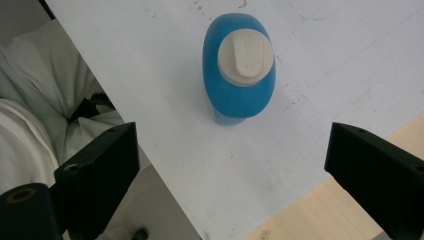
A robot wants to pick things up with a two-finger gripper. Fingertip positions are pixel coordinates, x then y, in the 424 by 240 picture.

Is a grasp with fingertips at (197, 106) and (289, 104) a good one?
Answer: No

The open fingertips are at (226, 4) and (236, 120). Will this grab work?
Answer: Yes

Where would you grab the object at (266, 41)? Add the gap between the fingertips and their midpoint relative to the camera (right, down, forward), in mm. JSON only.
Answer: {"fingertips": [[196, 58], [287, 57]], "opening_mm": 62, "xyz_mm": [21, -42, 147]}

